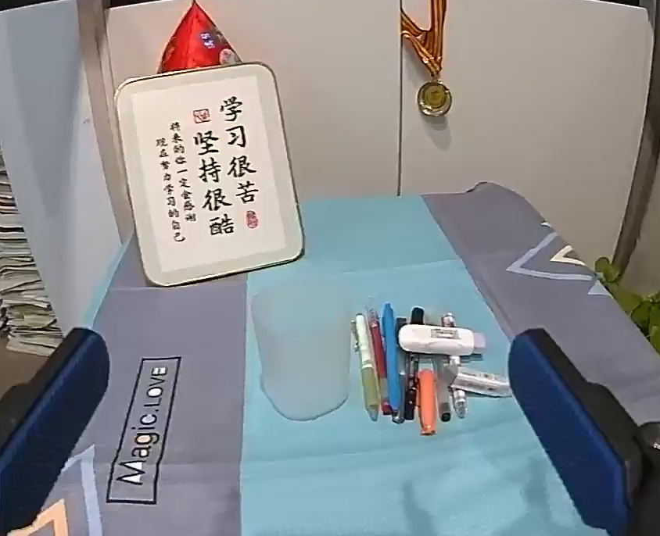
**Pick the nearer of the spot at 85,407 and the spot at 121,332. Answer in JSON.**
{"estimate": "spot at 85,407"}

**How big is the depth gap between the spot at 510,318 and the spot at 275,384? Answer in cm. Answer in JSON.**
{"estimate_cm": 10.9}

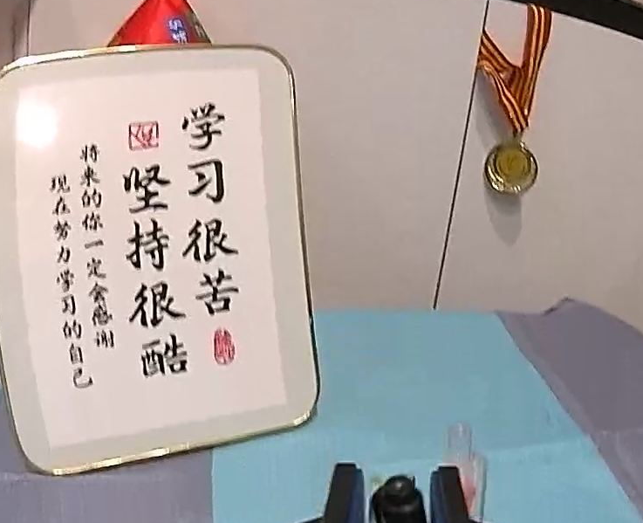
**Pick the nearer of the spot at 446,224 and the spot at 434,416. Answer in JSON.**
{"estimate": "spot at 434,416"}

